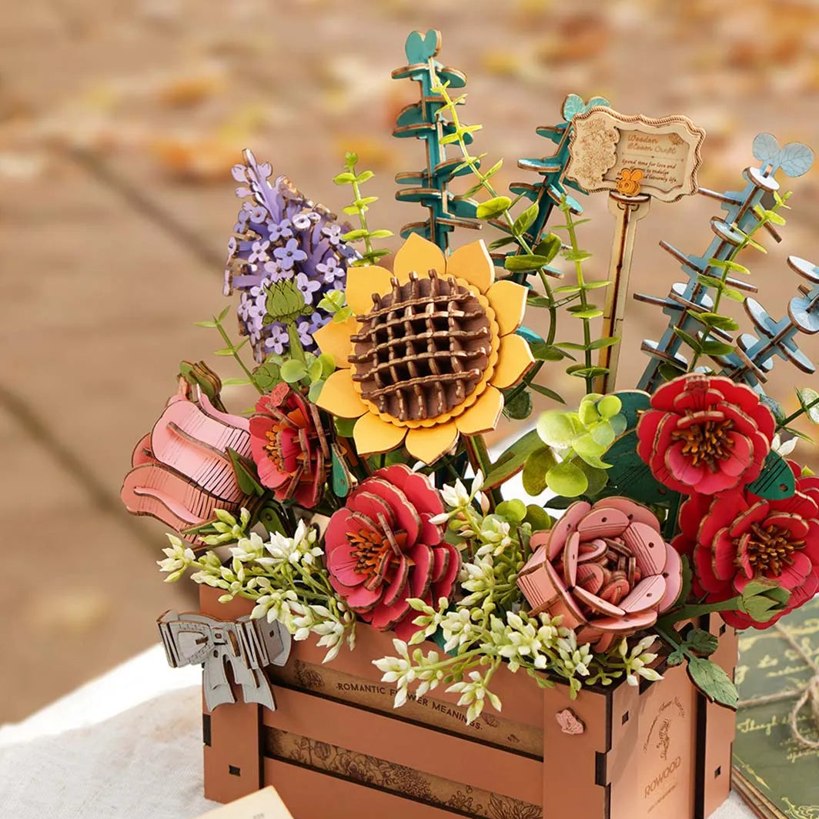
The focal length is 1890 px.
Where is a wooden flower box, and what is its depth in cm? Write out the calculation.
Location: (487, 770)
Edge pixels: (206, 737), (727, 793)
Apparent span = √((727 − 206)² + (793 − 737)²) = 524 px
Physical span ≈ 17.7 cm
Depth = focal length × physical span / apparent span = 1890 × 17.7 / 524 = 63.8 cm
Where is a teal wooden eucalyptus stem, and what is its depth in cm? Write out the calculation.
Location: (431, 135)
Edge pixels: (420, 33), (442, 249)
Apparent span = √((442 − 420)² + (249 − 33)²) = 217 px
Physical span ≈ 7.5 cm
Depth = focal length × physical span / apparent span = 1890 × 7.5 / 217 = 65.3 cm
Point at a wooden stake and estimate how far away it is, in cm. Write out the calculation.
Location: (619, 279)
Edge pixels: (603, 393), (630, 195)
Apparent span = √((630 − 603)² + (393 − 195)²) = 200 px
Physical span ≈ 6.6 cm
Depth = focal length × physical span / apparent span = 1890 × 6.6 / 200 = 62.4 cm
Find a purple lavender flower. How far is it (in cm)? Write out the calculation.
Location: (282, 255)
Edge pixels: (269, 165), (284, 349)
Apparent span = √((284 − 269)² + (349 − 165)²) = 185 px
Physical span ≈ 6.3 cm
Depth = focal length × physical span / apparent span = 1890 × 6.3 / 185 = 64.4 cm
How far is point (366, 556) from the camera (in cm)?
60.9
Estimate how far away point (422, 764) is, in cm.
63.9
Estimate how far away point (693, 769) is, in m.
0.663
